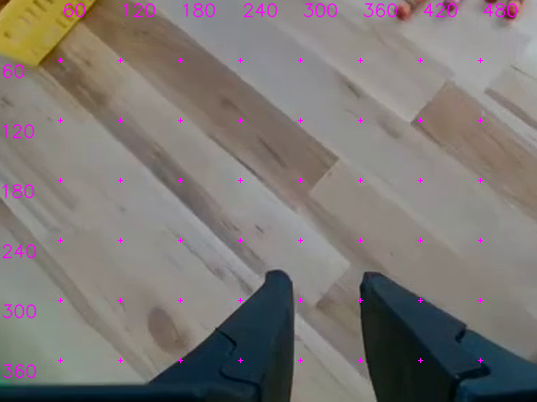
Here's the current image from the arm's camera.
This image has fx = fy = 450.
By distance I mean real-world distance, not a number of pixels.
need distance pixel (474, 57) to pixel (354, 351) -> 195 mm
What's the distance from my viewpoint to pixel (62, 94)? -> 337 mm
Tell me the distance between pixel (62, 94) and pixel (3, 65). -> 61 mm
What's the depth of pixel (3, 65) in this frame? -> 355 mm
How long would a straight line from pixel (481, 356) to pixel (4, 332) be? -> 327 mm
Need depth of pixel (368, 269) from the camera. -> 264 mm
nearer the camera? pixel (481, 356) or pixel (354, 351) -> pixel (481, 356)
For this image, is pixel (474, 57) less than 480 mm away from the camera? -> yes
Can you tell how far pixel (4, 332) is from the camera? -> 306 mm
